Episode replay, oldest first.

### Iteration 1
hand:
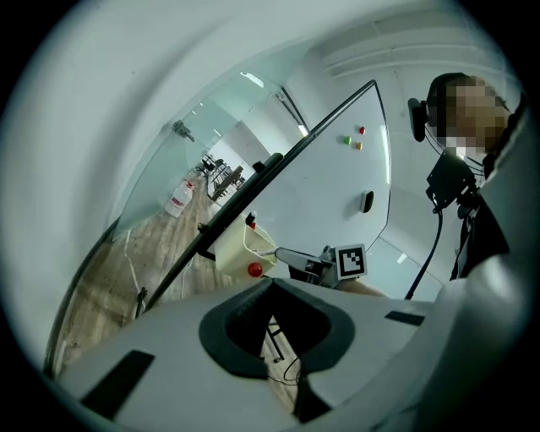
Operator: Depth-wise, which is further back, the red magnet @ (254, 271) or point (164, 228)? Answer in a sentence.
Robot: Looking at the red magnet @ (254, 271) and point (164, 228), the one further back is point (164, 228).

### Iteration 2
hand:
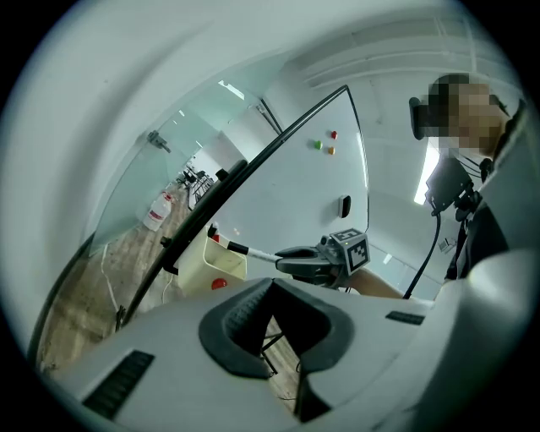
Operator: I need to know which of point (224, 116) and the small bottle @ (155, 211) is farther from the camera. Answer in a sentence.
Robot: Of point (224, 116) and the small bottle @ (155, 211), the one with the larger depth is the small bottle @ (155, 211).
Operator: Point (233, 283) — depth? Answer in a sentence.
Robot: Relative to the camera, point (233, 283) sits at a depth of 238 mm.

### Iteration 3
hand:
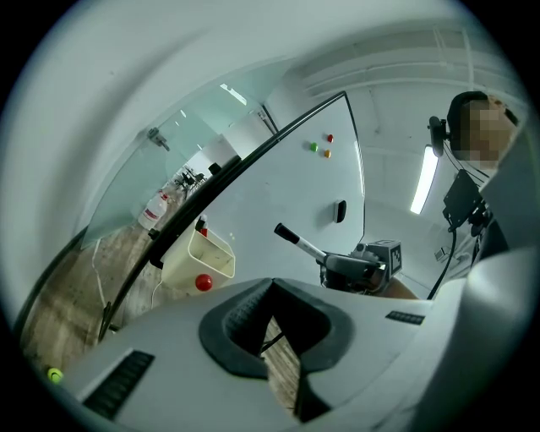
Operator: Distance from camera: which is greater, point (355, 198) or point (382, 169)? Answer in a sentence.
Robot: Seen from the camera, of point (355, 198) and point (382, 169) the further one is point (382, 169).
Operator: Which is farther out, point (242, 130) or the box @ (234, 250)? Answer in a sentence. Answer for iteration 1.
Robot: When point (242, 130) and the box @ (234, 250) are compared by camera distance, the farther is point (242, 130).
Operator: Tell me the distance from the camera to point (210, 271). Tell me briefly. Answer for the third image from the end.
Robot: In camera coordinates, point (210, 271) has a depth of 1366 mm.
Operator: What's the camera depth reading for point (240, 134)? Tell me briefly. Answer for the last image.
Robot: From the lens, point (240, 134) is about 2966 mm away.
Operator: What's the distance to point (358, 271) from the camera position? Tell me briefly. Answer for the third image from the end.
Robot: The range from the camera to point (358, 271) is 202 mm.
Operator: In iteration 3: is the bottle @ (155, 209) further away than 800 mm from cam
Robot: yes
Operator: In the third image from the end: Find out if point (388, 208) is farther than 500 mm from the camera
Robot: yes
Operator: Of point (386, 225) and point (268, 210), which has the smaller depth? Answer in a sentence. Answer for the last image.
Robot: From the camera's viewpoint, the closer of point (386, 225) and point (268, 210) is point (268, 210).
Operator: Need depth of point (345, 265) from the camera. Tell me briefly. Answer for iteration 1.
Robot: The z-distance from the camera to point (345, 265) is 210 mm.
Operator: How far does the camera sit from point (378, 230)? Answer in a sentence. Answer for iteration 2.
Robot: As far as I can tell, point (378, 230) is 2550 mm from the camera.
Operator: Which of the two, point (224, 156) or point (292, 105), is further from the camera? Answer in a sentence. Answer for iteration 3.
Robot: Of point (224, 156) and point (292, 105), the one with the larger depth is point (224, 156).
